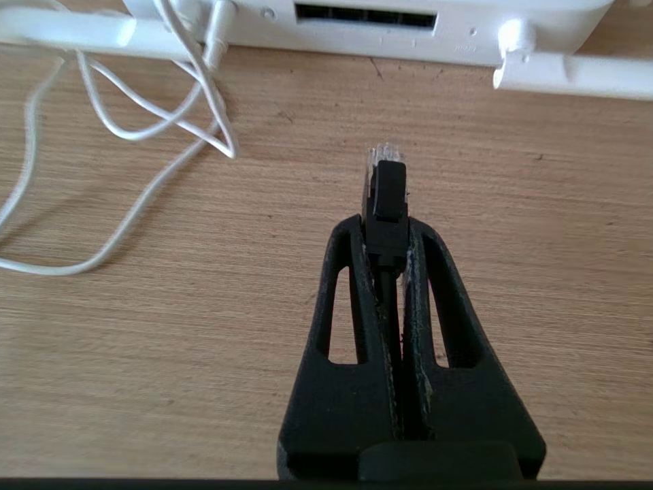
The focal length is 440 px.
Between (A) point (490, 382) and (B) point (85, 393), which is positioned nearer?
(A) point (490, 382)

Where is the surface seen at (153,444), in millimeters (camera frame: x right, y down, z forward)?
(-63, 73, 163)

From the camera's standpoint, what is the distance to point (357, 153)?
0.630ft

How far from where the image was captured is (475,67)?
0.204 m

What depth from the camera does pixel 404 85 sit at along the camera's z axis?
0.664ft

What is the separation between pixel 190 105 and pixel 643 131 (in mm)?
200

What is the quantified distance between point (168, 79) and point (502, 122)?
0.155 m

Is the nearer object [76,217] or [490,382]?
[490,382]

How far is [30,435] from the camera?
0.550 ft

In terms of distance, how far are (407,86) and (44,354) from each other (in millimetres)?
190

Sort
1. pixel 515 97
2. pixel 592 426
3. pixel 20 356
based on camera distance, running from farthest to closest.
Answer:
pixel 515 97 > pixel 20 356 > pixel 592 426

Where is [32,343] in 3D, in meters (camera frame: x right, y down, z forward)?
(-0.116, 0.039, 0.178)

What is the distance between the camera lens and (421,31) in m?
0.191

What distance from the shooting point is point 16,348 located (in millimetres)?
178

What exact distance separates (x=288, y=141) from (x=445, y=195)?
7.3cm

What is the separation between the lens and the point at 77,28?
0.622ft

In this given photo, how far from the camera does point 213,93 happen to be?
18.9 centimetres

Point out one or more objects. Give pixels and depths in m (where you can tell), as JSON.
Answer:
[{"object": "desk", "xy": [590, 272], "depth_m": 0.173}, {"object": "ethernet cable", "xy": [388, 205]}, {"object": "router", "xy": [454, 30], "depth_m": 0.188}]
